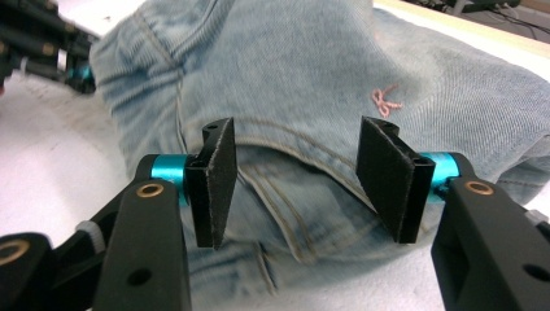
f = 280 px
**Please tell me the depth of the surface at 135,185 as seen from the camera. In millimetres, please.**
73 millimetres.

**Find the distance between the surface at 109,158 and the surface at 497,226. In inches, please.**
9 inches.

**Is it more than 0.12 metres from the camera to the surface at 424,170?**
No.

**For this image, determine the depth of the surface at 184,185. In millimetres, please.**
80 millimetres.

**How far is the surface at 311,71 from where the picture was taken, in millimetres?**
166 millimetres.

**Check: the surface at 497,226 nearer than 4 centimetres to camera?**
No.

